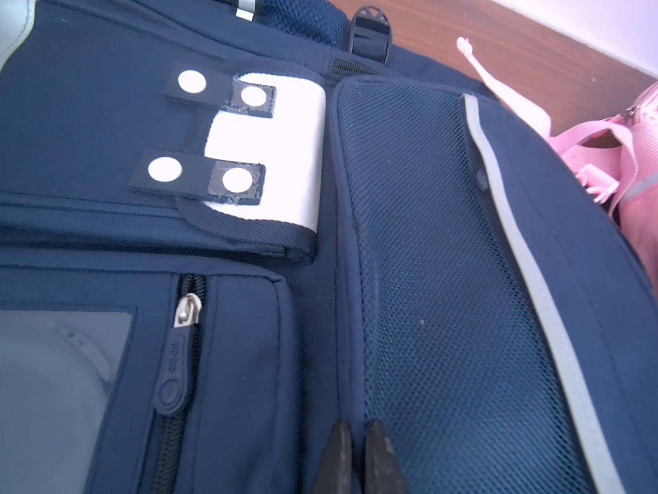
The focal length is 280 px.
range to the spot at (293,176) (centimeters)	15.7
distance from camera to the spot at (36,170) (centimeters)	14.6
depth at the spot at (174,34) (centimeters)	19.8
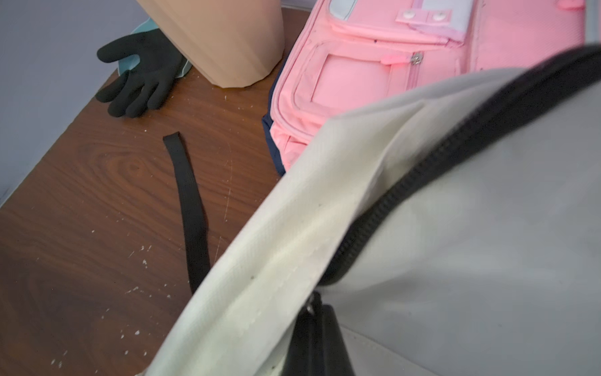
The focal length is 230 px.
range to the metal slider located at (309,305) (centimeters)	8.8
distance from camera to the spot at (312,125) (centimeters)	23.7
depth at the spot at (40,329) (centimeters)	27.3
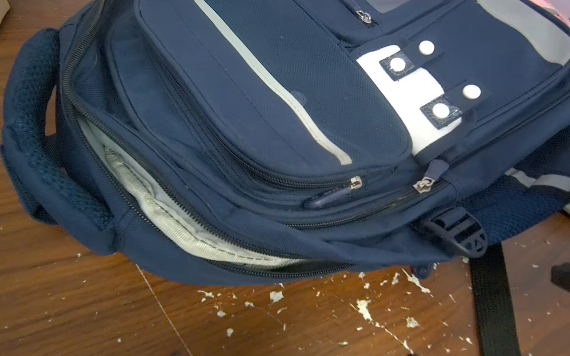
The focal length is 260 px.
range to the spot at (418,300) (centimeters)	19.4
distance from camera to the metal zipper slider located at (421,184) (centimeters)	16.3
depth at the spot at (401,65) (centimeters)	19.2
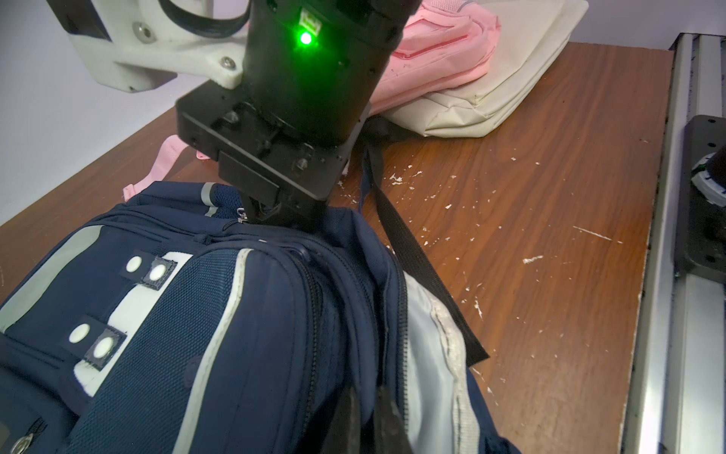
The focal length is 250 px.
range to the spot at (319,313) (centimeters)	10.7
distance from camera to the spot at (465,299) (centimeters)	20.8
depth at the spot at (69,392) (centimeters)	11.9
